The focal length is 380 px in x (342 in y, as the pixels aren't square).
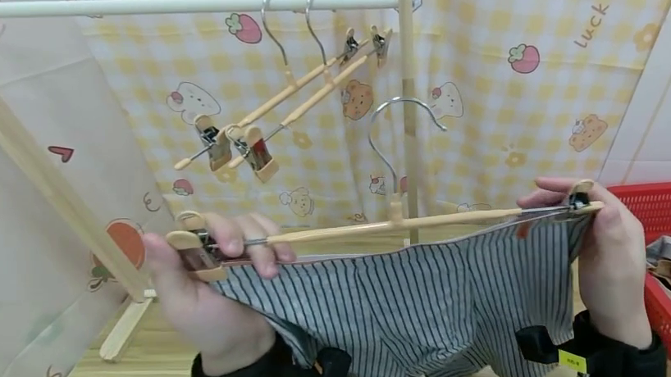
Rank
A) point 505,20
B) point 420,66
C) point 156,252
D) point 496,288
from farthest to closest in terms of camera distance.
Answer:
1. point 420,66
2. point 505,20
3. point 496,288
4. point 156,252

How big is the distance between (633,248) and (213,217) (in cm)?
28.0

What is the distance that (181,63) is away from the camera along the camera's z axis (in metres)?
0.579

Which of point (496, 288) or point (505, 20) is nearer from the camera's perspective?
point (496, 288)

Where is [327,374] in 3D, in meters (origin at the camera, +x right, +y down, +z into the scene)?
(-0.005, 0.155, 0.289)

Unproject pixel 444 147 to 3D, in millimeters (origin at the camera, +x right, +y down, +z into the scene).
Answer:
(180, -76, 619)

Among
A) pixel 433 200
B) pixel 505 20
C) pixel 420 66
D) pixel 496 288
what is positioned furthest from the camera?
pixel 433 200

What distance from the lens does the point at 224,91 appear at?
607 millimetres

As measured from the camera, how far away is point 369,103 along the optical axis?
1.971 ft

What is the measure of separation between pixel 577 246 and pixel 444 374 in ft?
0.759

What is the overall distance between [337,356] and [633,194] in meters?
0.599

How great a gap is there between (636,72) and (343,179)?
48.8 cm

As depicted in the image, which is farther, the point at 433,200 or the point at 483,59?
the point at 433,200

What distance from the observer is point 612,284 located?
8.95 inches

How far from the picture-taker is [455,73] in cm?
54.4

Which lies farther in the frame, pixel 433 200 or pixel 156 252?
pixel 433 200

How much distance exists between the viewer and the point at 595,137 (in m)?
0.559

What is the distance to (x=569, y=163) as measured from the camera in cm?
57.7

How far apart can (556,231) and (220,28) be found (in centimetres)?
50.2

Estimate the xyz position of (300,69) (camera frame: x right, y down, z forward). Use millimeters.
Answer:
(-45, -179, 548)

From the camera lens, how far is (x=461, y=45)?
1.658ft

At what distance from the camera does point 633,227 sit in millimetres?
236

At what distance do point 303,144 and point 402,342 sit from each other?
1.335 feet
